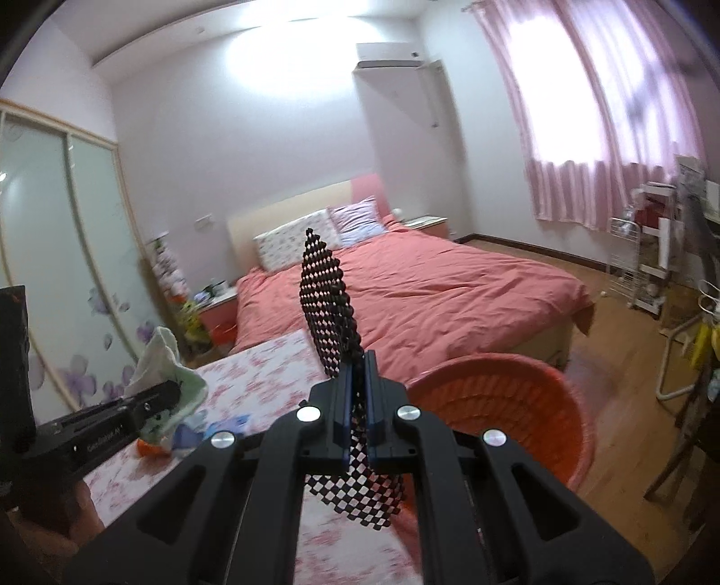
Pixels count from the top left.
Between point (316, 196) and point (555, 421), what's closest to the camera?
a) point (316, 196)
b) point (555, 421)
b
Between point (514, 310) and point (168, 212), what's closest to the camera?
a) point (168, 212)
b) point (514, 310)
b
Between point (278, 290) and point (401, 89), what's closest to the camera?
a) point (401, 89)
b) point (278, 290)
b
How far is point (186, 91) from where the picture was taken?
a) 1.69 metres
b) 0.83 metres
c) 1.19 metres
d) 2.41 metres
a
Could you work out the distance between point (555, 421) and point (514, 310)?
a) 0.64 metres
b) 1.08 metres
a
